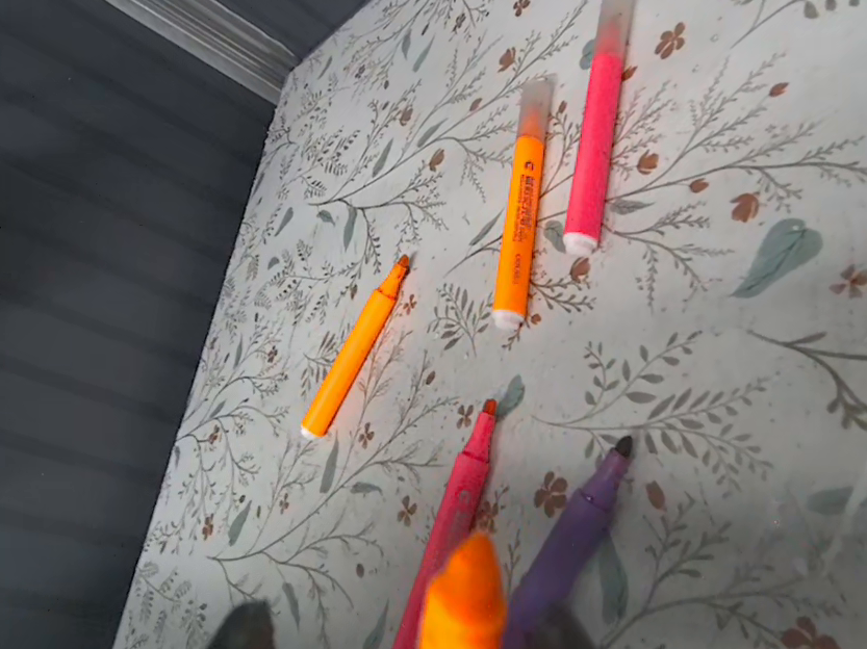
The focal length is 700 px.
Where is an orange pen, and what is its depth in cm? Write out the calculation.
Pixel: (379, 307)
Edge pixels: (309, 436), (406, 256)
Size in pixels = √((406 − 309)² + (436 − 256)²) = 204 px
Actual size ≈ 12.0 cm
Distance = focal length × actual size / size in pixels = 700 × 12.0 / 204 = 41.2 cm
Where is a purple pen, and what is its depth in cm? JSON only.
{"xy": [580, 528], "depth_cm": 25.3}
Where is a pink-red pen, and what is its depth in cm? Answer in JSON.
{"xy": [615, 17], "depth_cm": 35.2}
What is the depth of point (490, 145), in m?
0.417
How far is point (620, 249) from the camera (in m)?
0.304
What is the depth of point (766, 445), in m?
0.223
